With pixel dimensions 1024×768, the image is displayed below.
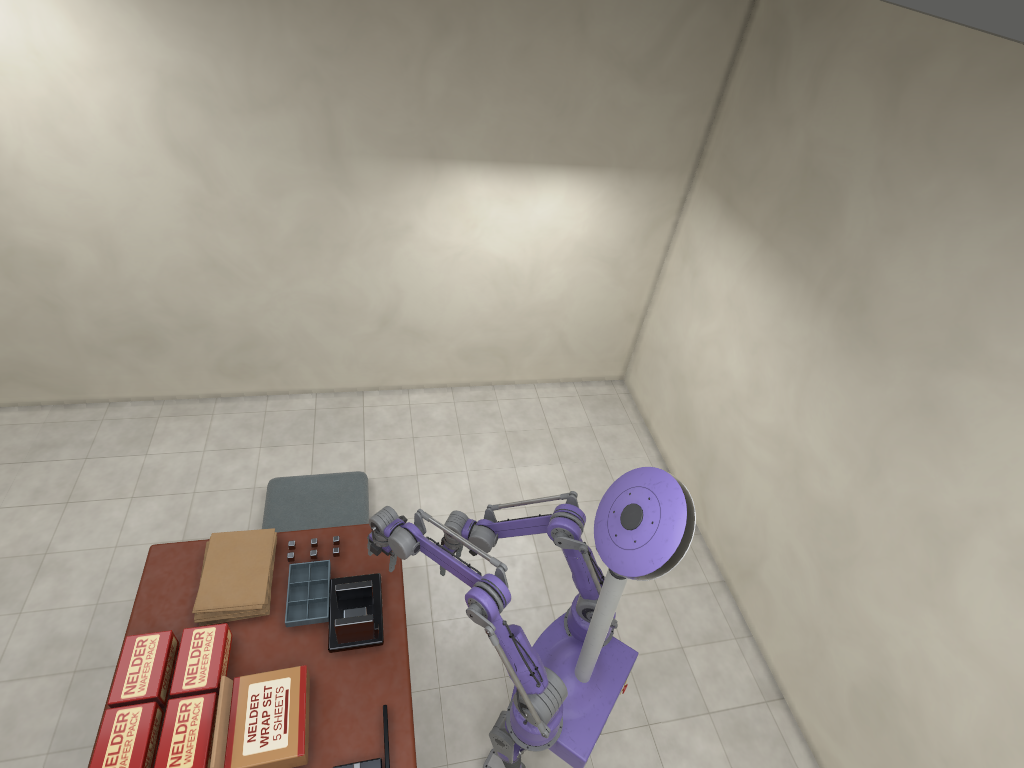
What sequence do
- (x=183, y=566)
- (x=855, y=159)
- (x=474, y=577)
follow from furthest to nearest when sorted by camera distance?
(x=855, y=159), (x=183, y=566), (x=474, y=577)

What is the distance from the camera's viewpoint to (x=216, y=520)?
3.02 m

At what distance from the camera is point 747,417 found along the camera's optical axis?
9.492 feet

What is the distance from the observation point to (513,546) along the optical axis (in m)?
3.13

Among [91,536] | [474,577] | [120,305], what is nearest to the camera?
[474,577]

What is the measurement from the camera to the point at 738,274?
2914mm

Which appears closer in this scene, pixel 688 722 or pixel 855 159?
pixel 855 159

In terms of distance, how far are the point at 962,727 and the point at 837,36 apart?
8.285 feet

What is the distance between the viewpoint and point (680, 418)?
138.92 inches

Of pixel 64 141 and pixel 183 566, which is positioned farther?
pixel 64 141

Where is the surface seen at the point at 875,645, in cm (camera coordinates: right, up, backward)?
(139.4, -100.3, -219.7)

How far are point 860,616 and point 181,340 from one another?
11.979ft

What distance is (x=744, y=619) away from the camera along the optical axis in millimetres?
2988

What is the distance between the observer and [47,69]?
7.684 feet

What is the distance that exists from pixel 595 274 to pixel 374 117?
5.182ft

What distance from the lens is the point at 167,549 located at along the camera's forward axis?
209.0 centimetres

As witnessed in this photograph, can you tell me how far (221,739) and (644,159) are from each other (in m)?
3.11

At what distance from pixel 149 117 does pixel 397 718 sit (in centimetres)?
265.1

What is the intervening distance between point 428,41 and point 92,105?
4.817 ft

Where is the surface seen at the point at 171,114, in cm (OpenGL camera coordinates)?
(-151.0, 119.5, -253.9)

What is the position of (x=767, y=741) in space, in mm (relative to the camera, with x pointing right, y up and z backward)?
(1143, -1600, -2563)

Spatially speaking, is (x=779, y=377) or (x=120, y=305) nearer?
(x=779, y=377)

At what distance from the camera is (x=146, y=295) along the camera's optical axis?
309.1cm
